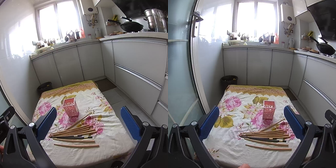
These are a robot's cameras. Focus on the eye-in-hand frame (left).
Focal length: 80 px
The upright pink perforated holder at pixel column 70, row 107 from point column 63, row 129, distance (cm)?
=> 14.7
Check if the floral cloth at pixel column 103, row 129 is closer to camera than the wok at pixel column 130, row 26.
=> Yes.
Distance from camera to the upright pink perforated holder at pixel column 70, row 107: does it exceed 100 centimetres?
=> No.
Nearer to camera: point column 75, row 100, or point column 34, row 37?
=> point column 75, row 100
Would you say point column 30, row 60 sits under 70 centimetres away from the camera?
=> No.
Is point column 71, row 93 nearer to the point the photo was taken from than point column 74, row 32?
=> Yes.
